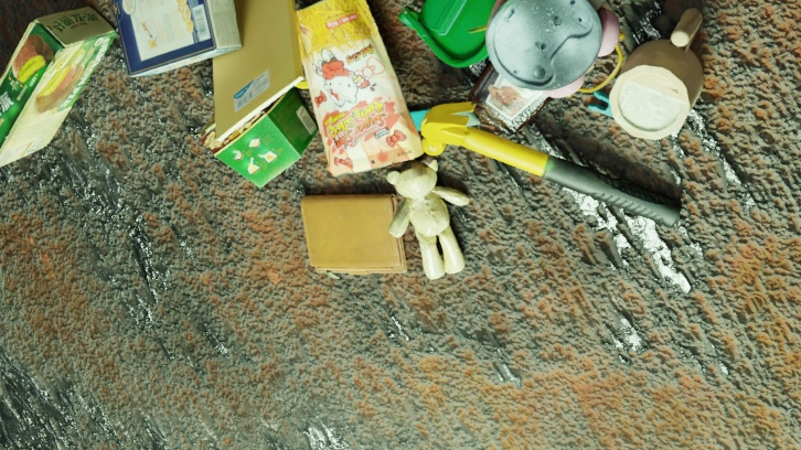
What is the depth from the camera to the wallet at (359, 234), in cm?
129.2
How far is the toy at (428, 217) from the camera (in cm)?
123.0
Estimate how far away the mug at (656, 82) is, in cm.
104.3
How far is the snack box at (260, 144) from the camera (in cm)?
126.8
